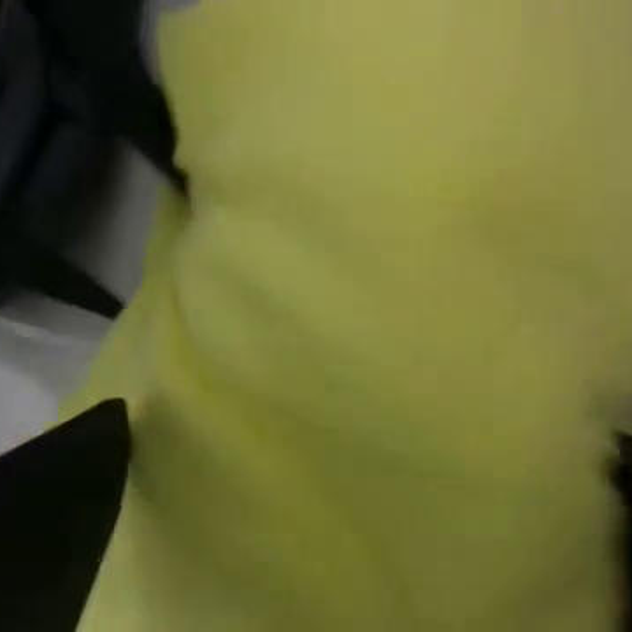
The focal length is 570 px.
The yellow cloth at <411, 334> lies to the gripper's right.
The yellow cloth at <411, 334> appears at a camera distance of 9.9 cm.
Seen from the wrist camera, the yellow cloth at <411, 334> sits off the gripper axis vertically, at 1.8 cm up.
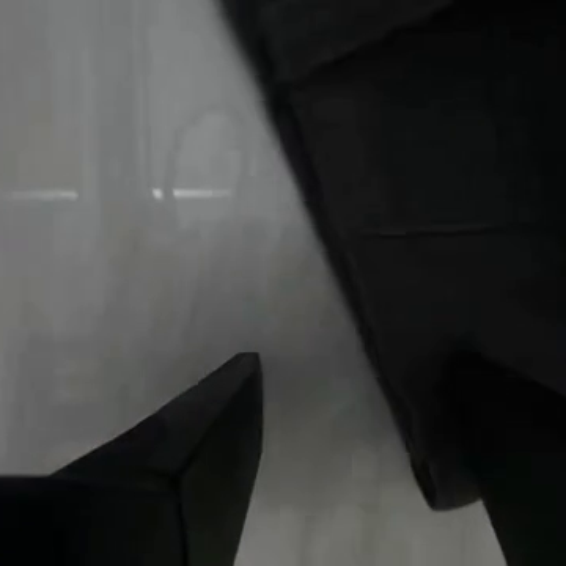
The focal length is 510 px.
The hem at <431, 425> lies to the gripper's right.
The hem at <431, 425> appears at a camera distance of 10.6 cm.
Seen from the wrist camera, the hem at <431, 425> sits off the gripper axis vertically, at 0.8 cm down.
